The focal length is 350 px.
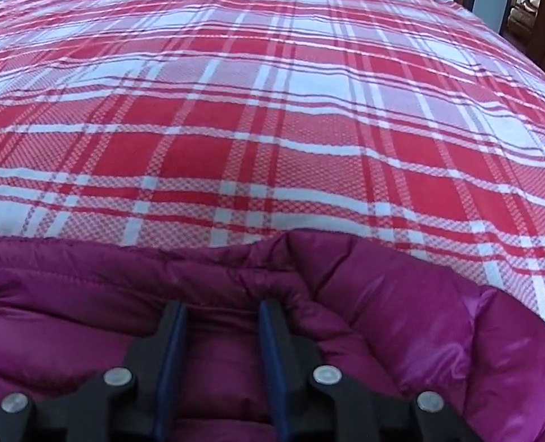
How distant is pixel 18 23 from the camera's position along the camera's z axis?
1.396ft

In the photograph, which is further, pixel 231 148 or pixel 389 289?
pixel 231 148

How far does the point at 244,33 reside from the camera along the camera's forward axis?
310mm

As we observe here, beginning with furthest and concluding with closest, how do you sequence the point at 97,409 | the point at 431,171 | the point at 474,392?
1. the point at 431,171
2. the point at 474,392
3. the point at 97,409

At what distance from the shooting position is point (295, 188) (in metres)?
0.164

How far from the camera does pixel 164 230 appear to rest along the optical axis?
14.3 centimetres

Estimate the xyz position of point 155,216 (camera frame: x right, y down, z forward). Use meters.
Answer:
(-0.052, -0.002, 0.147)

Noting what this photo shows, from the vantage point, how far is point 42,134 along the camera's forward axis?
18.2cm

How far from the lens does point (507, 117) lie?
0.825ft

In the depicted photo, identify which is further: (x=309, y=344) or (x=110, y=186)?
(x=110, y=186)

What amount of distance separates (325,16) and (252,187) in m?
0.340

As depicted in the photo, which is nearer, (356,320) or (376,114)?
(356,320)

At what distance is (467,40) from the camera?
1.303 feet

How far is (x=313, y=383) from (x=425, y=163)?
157mm

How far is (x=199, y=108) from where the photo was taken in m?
0.204

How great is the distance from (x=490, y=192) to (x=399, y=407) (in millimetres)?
159

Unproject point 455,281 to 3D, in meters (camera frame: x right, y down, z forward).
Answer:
(0.065, 0.021, 0.108)

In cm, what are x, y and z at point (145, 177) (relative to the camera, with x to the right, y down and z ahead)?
(-6.2, -2.2, 16.1)

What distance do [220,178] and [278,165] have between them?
0.102 feet

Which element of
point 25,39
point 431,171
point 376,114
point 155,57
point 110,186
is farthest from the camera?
point 25,39

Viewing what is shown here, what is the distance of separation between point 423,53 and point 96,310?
1.260 ft

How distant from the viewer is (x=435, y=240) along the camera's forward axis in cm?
14.9

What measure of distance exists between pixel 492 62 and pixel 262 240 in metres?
0.434
